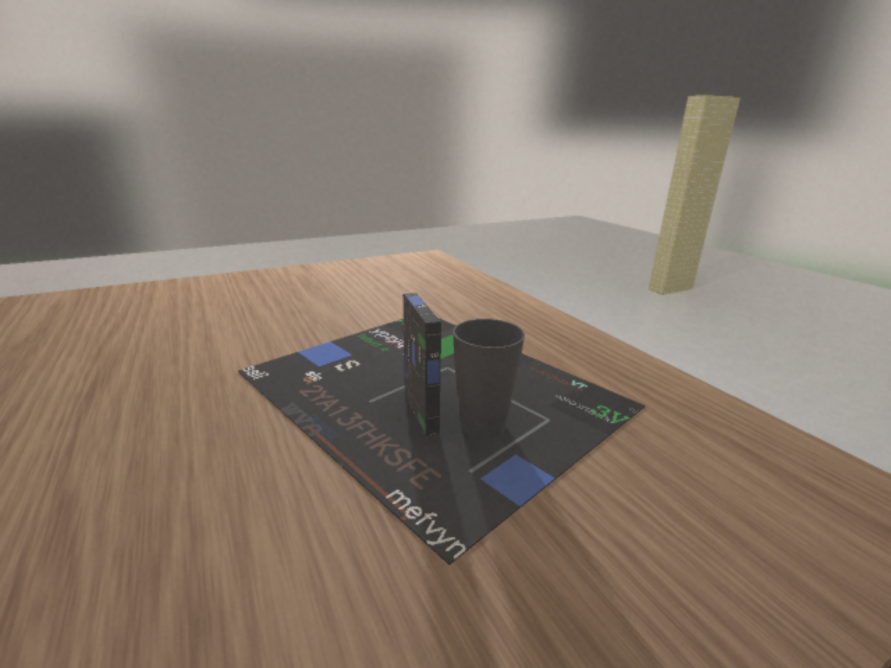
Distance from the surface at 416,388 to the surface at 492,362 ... 9 cm
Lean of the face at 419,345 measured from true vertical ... 0°
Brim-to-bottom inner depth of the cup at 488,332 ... 10 cm
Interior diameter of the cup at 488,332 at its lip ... 6 cm
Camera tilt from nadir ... 66°
